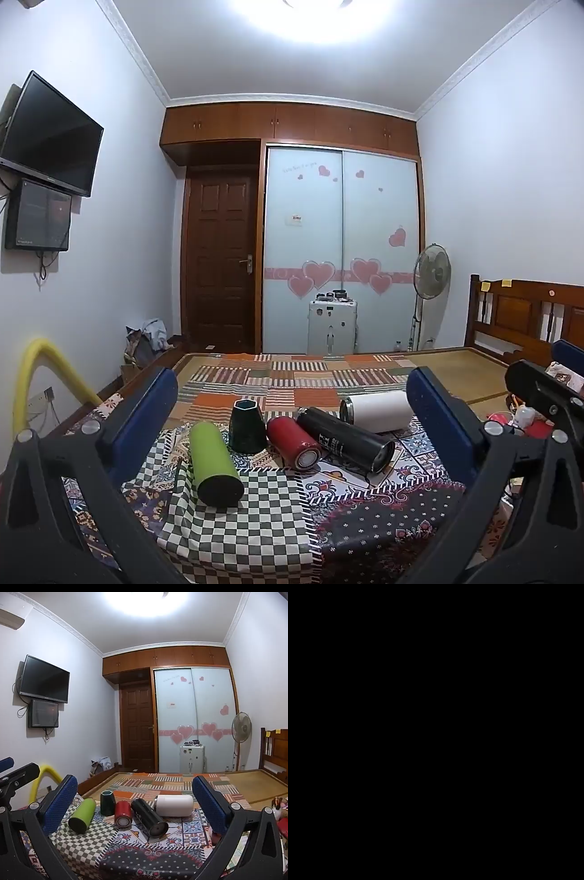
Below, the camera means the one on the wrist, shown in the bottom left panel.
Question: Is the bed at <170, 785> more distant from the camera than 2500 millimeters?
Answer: No

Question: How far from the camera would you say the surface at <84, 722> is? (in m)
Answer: 1.999 meters

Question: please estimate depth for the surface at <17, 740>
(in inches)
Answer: 33.9 inches

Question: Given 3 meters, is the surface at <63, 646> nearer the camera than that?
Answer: Yes

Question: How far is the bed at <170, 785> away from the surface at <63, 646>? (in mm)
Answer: 2206 millimeters

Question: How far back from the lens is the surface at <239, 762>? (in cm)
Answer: 185.0 centimeters

